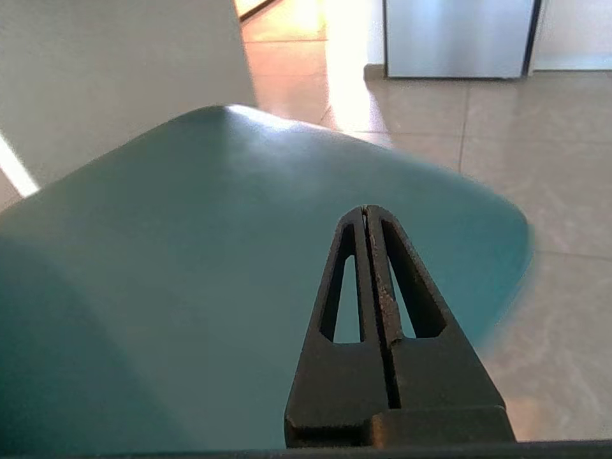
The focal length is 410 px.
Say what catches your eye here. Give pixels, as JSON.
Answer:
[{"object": "teal seat", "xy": [146, 268]}]

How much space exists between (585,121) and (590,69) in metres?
0.439

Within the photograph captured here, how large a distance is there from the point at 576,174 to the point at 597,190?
0.282 feet

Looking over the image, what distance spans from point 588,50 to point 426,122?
78.5cm

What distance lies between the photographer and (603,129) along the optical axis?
1359mm

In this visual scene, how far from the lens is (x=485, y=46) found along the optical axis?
5.558 feet

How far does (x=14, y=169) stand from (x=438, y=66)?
1.735 metres

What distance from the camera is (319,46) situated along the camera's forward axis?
2.433m

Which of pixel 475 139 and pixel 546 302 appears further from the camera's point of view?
pixel 475 139

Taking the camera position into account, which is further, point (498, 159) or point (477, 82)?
point (477, 82)

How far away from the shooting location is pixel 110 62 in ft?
2.022

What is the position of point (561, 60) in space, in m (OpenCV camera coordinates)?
(1.109, -0.734, 1.702)

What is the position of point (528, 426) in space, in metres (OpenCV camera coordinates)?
(0.406, 0.360, 0.717)

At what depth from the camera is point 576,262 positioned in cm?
96.9

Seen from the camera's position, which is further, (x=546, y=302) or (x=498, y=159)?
(x=498, y=159)

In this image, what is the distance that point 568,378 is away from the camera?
30.05 inches

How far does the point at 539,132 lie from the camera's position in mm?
1419

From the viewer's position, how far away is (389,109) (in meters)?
1.723
